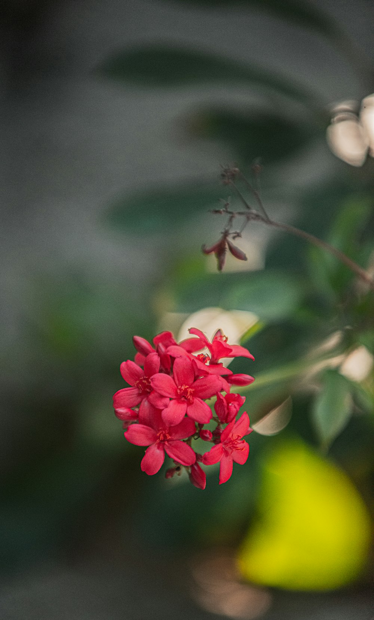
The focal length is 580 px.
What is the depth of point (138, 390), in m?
0.209
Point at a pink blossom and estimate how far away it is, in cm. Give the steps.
Pixel: (230, 448)
Edge pixels: (220, 483), (247, 415)
Apparent span = √((247 − 220)² + (483 − 415)²) = 73 px
Physical span ≈ 2.6 cm
Distance from the camera = focal length × physical span / apparent span = 580 × 2.6 / 73 = 20.7 cm
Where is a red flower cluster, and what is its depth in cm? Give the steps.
Pixel: (184, 405)
Edge pixels: (160, 334), (204, 488)
Apparent span = √((204 − 160)² + (488 − 334)²) = 160 px
Physical span ≈ 5.5 cm
Distance from the camera = focal length × physical span / apparent span = 580 × 5.5 / 160 = 19.9 cm
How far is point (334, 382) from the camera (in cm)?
29.8
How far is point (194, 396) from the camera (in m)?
0.194
